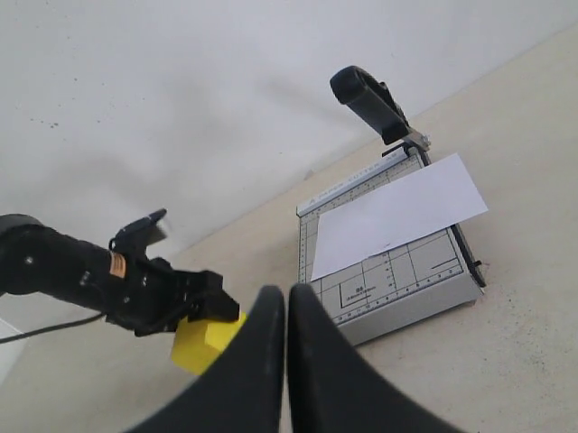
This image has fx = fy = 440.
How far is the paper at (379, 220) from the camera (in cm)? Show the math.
Real span ≈ 18.4 cm
Edge pixels: (316, 247), (472, 181)
Apparent span = √((472 - 316)² + (247 - 181)²) = 169 px
Distance = focal length · real span / apparent span = 440 · 18.4 / 169 = 47.9 cm
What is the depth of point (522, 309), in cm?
35.9
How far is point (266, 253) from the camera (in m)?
0.665
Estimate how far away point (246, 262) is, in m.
0.688
